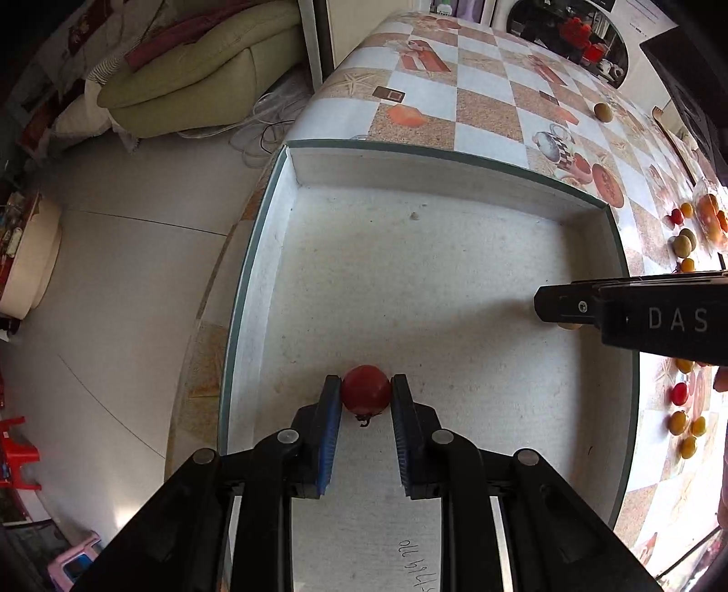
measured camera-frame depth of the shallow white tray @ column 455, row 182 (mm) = 144
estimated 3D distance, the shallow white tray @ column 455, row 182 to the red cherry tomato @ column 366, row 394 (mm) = 123
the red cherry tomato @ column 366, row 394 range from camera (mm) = 110
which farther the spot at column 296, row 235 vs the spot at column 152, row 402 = spot at column 152, row 402
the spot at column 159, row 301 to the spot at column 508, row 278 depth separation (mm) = 602
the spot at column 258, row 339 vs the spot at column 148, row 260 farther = spot at column 148, row 260
